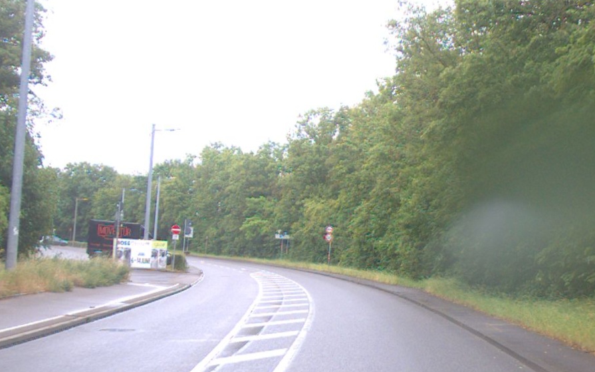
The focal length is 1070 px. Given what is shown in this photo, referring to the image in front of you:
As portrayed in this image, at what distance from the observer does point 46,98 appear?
66189 mm

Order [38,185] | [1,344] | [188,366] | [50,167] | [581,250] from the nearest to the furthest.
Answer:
[188,366], [1,344], [581,250], [38,185], [50,167]

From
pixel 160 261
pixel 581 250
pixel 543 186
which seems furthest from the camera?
pixel 160 261

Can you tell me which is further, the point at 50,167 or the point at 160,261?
the point at 160,261

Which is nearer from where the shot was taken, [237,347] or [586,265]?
[237,347]

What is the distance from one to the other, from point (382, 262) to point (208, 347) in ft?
183

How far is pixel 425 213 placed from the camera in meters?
51.9

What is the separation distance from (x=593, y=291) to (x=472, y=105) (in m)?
8.23

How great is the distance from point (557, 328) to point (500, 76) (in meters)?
17.5

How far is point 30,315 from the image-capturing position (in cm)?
2468

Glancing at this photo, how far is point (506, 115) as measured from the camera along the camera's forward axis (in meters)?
37.3

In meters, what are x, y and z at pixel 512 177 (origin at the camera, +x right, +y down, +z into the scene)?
(7.88, -0.34, 38.92)

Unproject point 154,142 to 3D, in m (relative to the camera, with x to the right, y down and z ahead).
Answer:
(-9.45, -2.75, 74.08)

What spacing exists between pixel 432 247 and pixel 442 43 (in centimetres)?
1172

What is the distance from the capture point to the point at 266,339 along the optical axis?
20.4 meters

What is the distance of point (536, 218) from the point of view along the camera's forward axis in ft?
111

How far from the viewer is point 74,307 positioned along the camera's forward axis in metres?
28.5

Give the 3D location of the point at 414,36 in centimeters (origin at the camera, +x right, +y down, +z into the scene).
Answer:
(515, -628, 4756)

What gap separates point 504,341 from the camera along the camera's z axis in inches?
750

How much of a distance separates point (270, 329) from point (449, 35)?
23.5 metres

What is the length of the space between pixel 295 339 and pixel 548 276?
16296mm

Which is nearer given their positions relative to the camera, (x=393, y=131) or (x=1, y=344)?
(x=1, y=344)

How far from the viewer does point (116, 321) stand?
84.0 ft
